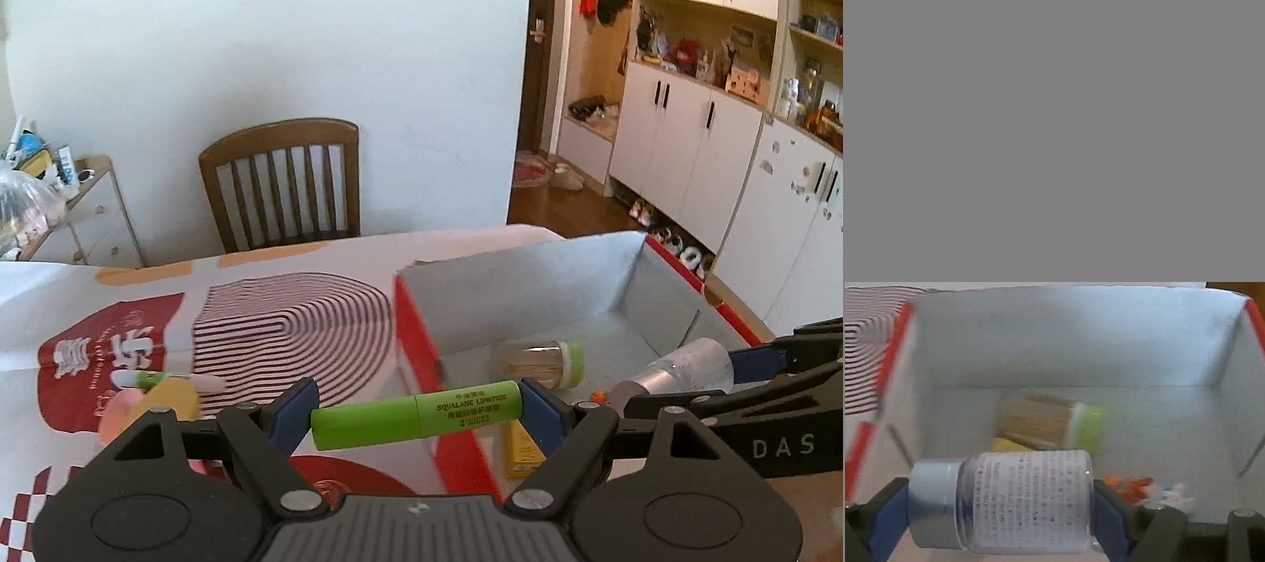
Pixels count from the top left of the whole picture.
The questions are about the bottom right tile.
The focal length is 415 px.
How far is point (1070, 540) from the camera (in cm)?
12.2
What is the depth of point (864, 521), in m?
0.095
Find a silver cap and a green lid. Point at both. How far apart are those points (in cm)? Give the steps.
Silver cap: at (936, 505), depth ≈ 12.2 cm
Green lid: at (1091, 429), depth ≈ 29.9 cm
Gap in the image plane ≈ 8.6 cm
Depth gap = 29.9 − 12.2 = 17.7 cm
Distance = √(gap in the image plane² + depth gap²) = √(8.6² + 17.7²) = 19.7 cm
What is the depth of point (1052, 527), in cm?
12.2
